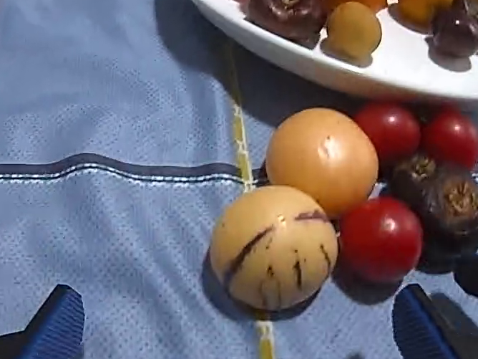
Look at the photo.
Query: To slide the striped yellow pepino melon toward the cherry tomato @ (381, 238), which way do I push it, left or right, from the camera's view?
Result: Right
Query: A vertical line sweeps across the photo from left to right. Which does it reach last, the cherry tomato @ (381, 238) or the striped yellow pepino melon?
Result: The cherry tomato
